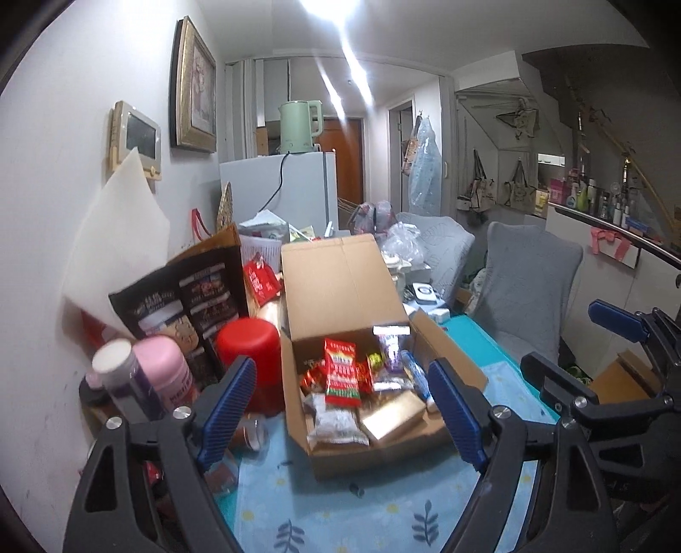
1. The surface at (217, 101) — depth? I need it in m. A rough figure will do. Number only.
1.04
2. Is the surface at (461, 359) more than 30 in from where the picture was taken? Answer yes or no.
No.
